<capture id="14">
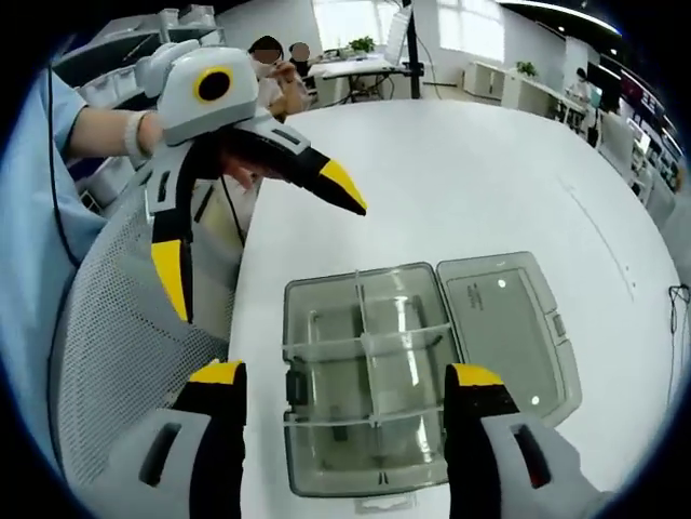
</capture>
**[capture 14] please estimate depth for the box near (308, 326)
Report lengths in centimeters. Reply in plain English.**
Around 20.1 centimetres.

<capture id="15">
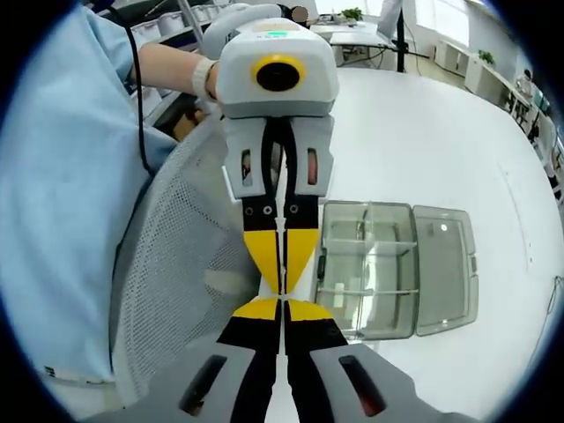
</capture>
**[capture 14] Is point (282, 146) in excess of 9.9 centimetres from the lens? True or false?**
True.

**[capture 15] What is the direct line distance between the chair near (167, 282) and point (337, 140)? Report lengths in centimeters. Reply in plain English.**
About 36.9 centimetres, straight-line.

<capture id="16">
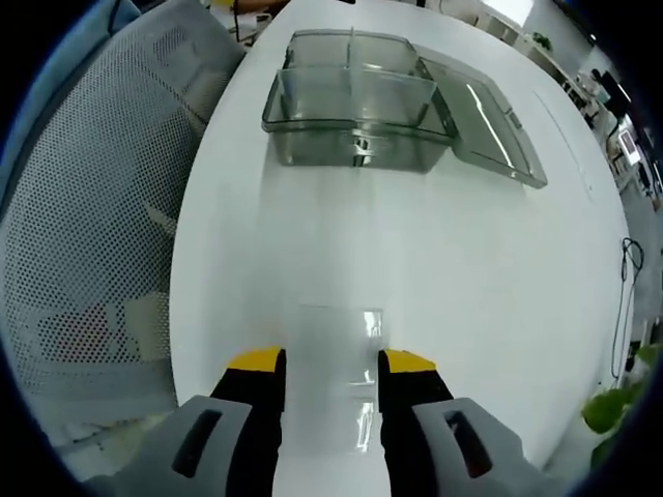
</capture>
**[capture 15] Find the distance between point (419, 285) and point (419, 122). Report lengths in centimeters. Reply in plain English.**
Approximately 37.7 centimetres.

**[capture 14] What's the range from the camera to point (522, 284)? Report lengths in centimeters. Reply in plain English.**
About 16.2 centimetres.

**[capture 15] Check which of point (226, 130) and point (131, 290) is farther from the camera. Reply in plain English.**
Point (131, 290), it's more distant.

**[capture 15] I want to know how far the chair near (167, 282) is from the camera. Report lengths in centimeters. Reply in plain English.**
Maybe 19.0 centimetres.

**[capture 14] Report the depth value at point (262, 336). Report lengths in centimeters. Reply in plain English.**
Roughly 20.2 centimetres from the viewpoint.

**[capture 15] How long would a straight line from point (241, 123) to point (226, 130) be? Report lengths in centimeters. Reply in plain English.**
Around 1.3 centimetres, point to point.

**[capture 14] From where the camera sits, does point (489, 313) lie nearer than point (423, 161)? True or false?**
True.

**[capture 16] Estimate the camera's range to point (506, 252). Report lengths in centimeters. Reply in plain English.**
13.5 centimetres or so.

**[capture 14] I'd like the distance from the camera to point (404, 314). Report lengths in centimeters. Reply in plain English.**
It's roughly 19.4 centimetres from the lens.

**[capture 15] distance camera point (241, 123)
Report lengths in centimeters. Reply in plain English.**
12.0 centimetres.

